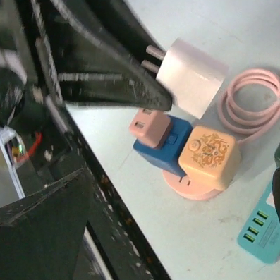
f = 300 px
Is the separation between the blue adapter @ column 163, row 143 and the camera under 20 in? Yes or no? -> Yes
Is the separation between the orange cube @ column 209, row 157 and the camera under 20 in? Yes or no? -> Yes
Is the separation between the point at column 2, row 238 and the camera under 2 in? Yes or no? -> No
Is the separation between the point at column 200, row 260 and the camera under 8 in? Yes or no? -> No
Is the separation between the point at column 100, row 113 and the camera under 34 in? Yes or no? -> Yes
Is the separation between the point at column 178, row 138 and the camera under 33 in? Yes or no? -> Yes
